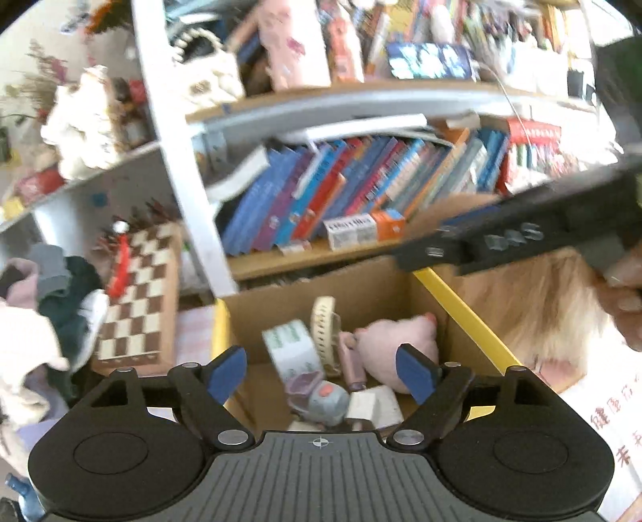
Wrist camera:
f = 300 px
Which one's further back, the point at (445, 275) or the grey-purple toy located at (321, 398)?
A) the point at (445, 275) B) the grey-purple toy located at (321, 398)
A) the point at (445, 275)
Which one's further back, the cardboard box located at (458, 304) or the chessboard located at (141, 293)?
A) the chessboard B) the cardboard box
A) the chessboard
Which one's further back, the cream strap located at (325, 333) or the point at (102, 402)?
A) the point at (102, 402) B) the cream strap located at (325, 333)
B) the cream strap located at (325, 333)
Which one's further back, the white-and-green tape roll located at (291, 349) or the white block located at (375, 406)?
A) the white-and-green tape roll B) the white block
A) the white-and-green tape roll
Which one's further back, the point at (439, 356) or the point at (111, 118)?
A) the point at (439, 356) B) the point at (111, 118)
B) the point at (111, 118)
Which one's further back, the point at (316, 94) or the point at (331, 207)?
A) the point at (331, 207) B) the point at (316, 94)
A) the point at (331, 207)
